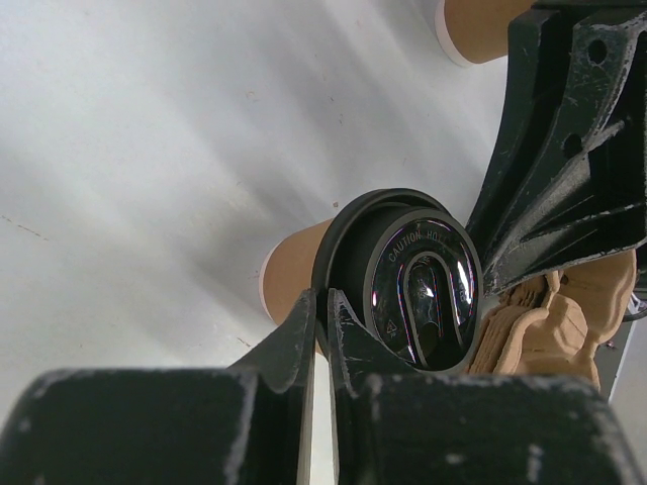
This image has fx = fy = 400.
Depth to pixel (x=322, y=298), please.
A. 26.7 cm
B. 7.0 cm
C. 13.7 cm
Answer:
C. 13.7 cm
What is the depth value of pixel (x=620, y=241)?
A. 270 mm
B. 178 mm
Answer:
B. 178 mm
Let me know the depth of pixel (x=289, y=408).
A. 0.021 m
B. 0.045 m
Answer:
B. 0.045 m
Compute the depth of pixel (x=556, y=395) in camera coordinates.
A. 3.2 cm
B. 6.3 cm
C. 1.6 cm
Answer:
A. 3.2 cm
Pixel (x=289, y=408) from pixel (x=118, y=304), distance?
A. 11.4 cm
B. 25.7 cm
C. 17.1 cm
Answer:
C. 17.1 cm
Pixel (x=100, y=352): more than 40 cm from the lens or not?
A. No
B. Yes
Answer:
A. No
